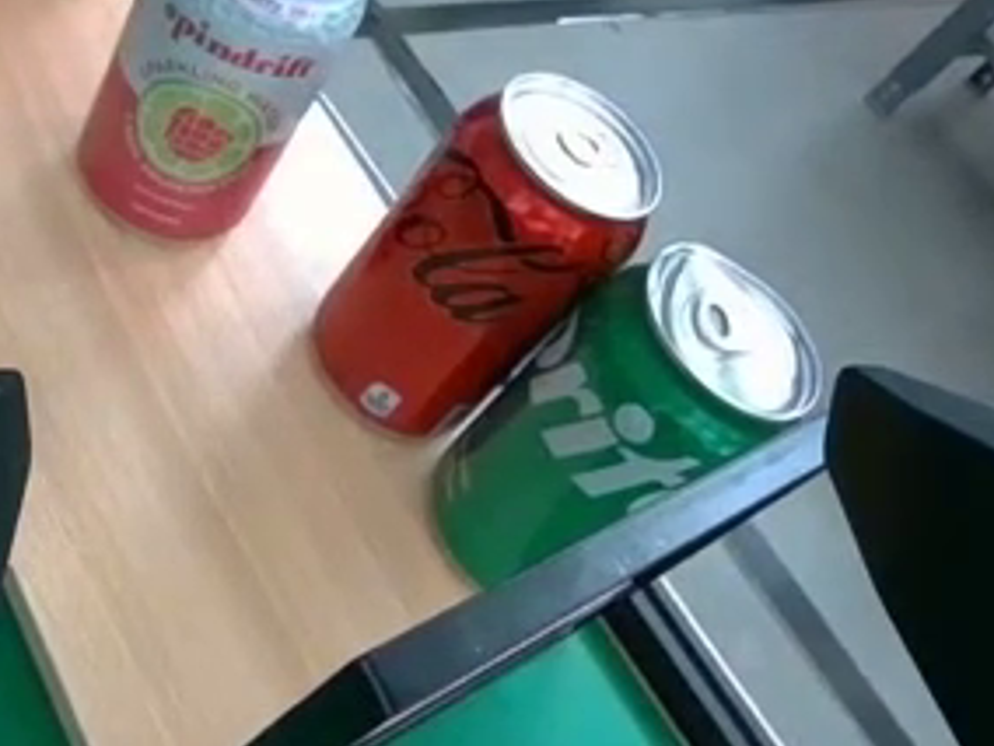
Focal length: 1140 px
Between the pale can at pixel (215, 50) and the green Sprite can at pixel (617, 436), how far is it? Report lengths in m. ~0.157 metres
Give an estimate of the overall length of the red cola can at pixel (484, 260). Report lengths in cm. ~12.9 centimetres
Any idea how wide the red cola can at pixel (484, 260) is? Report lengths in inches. ~2.4 inches
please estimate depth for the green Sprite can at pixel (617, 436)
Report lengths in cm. ~30.2 centimetres
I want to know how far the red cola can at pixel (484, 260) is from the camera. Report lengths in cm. ~32.6 centimetres
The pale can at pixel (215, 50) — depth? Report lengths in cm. ~33.2 centimetres
